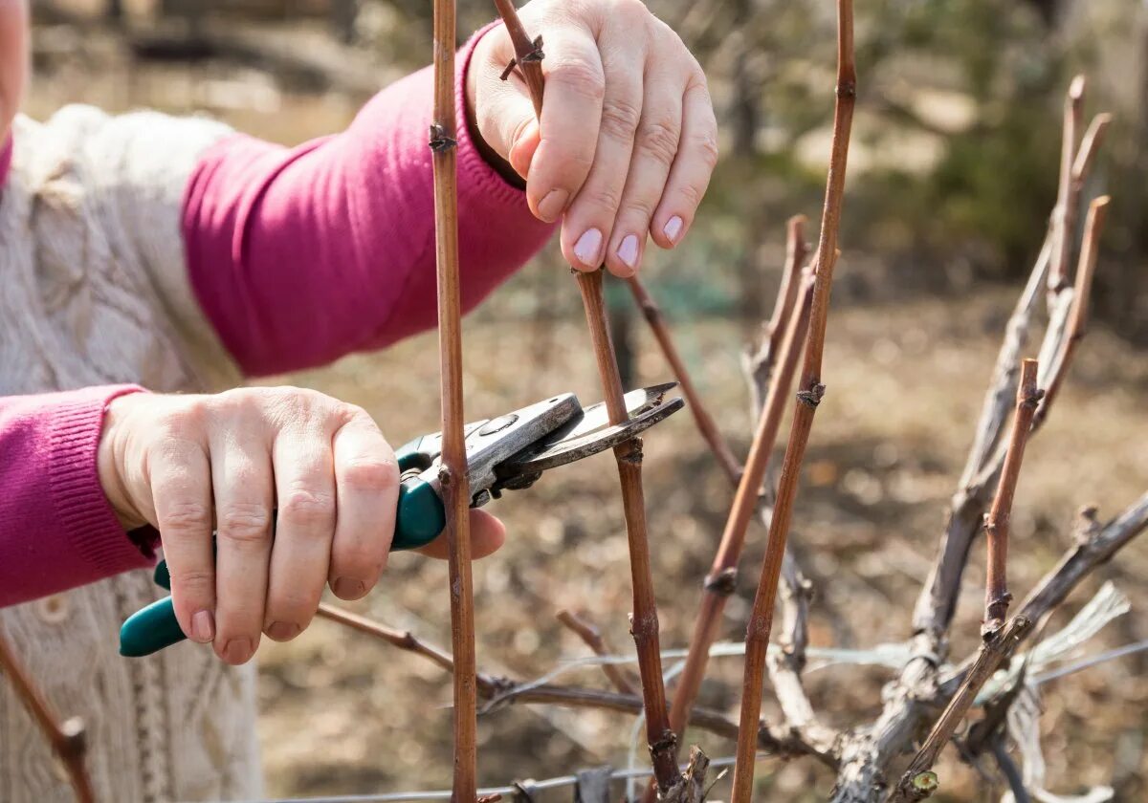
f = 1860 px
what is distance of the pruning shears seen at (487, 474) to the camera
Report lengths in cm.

63.0 cm

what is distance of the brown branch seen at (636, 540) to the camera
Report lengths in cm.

60.3 cm

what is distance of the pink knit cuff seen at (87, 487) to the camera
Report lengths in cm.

63.3 cm

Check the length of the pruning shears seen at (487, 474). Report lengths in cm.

20.6 cm

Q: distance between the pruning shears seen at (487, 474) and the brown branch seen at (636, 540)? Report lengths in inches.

2.4 in

